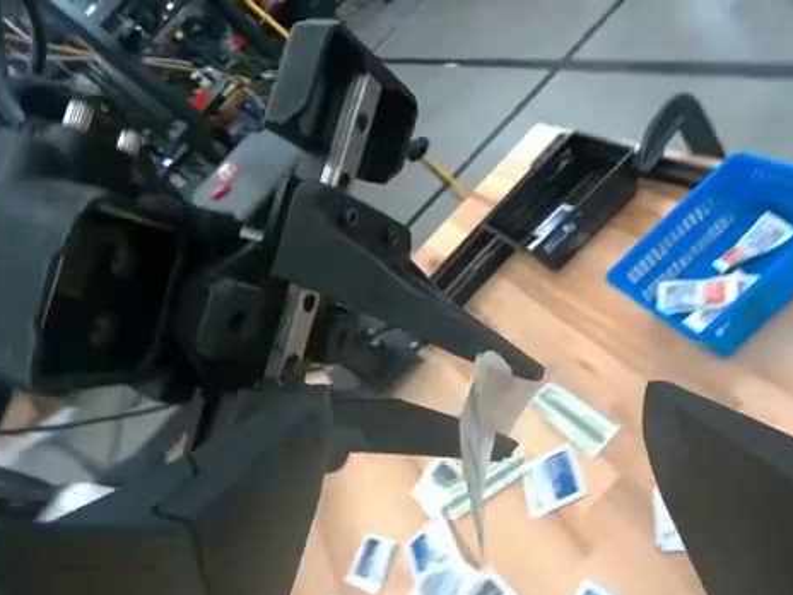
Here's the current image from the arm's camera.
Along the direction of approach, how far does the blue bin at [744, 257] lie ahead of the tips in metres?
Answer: 0.344
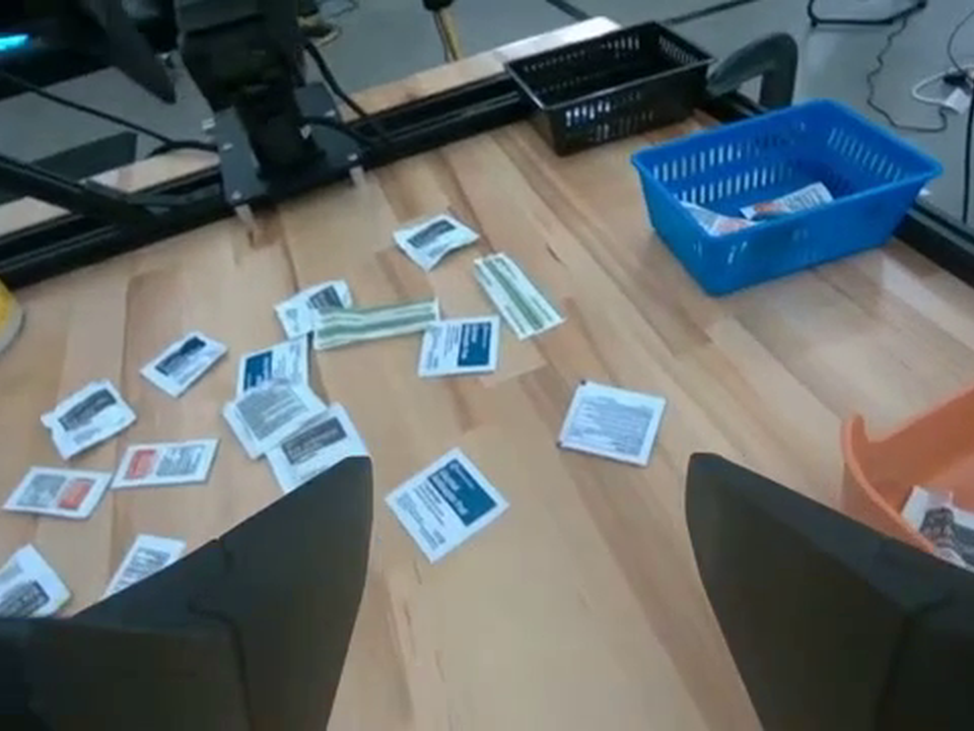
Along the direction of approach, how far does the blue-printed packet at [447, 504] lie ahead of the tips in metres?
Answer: 0.204
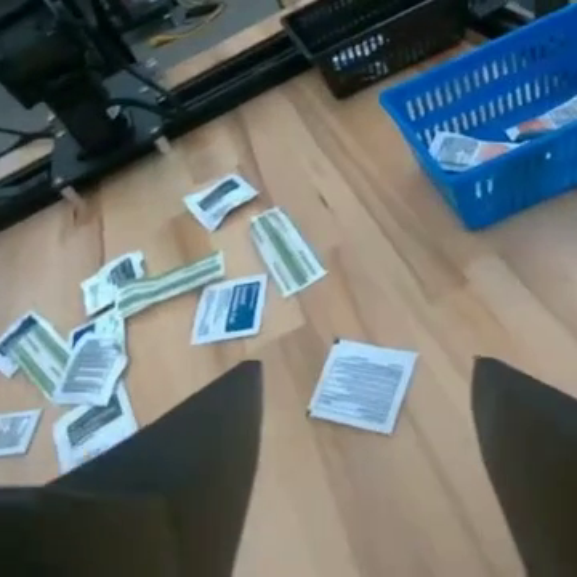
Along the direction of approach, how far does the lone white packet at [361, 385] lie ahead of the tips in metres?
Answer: 0.148
